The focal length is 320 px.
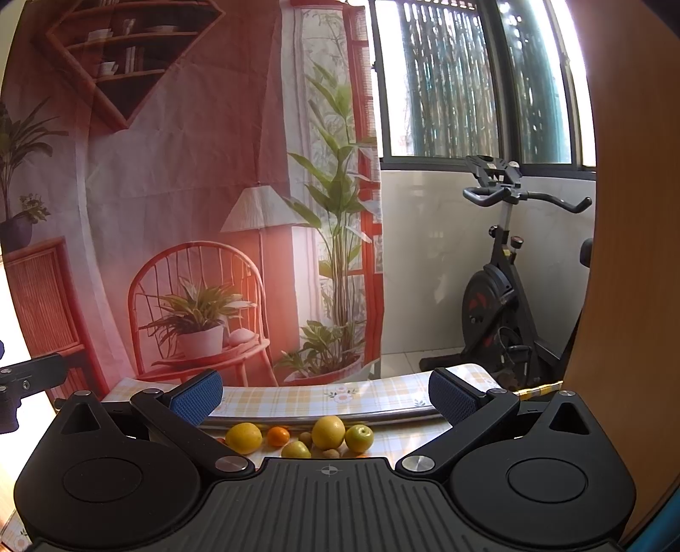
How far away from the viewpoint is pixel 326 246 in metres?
1.025

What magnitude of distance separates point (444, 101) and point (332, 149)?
100.3 centimetres

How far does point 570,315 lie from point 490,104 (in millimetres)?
1253

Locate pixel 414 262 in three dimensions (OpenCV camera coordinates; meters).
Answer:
(0.439, -0.180, 1.537)

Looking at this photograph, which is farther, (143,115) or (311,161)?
(311,161)

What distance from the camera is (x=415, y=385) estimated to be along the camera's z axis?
65.4 centimetres

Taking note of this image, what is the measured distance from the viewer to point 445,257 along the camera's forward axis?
5.037 ft

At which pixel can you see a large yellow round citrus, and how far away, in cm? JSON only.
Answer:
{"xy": [243, 437], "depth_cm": 47.2}

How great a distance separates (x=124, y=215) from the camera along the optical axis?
2.130ft

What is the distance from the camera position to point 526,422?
0.246 feet

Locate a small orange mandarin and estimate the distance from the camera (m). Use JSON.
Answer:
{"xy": [277, 436], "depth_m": 0.499}

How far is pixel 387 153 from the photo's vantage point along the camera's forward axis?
1506mm

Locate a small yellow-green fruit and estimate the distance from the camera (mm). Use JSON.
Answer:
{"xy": [296, 450], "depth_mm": 448}

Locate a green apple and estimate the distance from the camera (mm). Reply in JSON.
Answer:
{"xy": [359, 438], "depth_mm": 470}

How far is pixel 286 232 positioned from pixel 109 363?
64.3cm

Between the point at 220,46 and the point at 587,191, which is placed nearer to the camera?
the point at 220,46

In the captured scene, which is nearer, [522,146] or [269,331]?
[269,331]

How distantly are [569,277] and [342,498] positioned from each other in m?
1.385

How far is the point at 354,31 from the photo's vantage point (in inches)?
33.71

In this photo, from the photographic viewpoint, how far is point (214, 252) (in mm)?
814

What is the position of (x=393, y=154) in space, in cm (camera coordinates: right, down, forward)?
(34.8, -74.9, 151.2)
